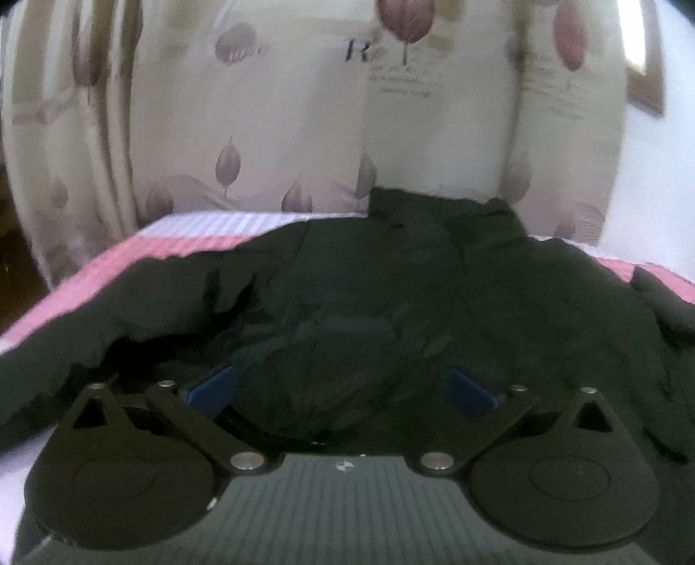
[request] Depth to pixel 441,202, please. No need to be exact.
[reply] 451 millimeters
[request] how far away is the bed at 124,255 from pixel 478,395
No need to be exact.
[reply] 503 millimeters
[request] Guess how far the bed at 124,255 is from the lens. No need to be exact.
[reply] 418 millimeters
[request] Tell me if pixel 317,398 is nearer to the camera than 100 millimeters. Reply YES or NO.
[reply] NO
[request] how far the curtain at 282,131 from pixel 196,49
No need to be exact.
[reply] 230 millimeters
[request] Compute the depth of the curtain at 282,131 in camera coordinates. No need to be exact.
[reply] 506 millimeters
